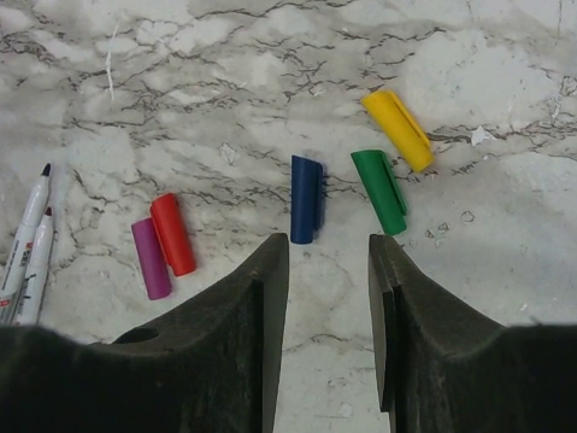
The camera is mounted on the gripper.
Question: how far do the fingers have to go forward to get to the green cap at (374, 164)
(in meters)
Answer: Roughly 0.06 meters.

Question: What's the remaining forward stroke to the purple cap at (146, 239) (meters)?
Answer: Roughly 0.05 meters ahead of the tips.

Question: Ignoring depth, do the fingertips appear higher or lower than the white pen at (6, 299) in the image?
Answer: The fingertips are higher in the image.

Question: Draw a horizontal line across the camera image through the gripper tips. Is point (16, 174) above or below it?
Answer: In the camera image, point (16, 174) is above the gripper tips.

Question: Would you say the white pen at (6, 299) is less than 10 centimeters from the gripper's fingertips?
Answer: No.

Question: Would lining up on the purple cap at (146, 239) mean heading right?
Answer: No.

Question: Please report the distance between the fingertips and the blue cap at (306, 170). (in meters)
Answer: Estimated at 0.08 meters.

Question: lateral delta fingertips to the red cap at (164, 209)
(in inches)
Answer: Estimate: 3 inches to the left.

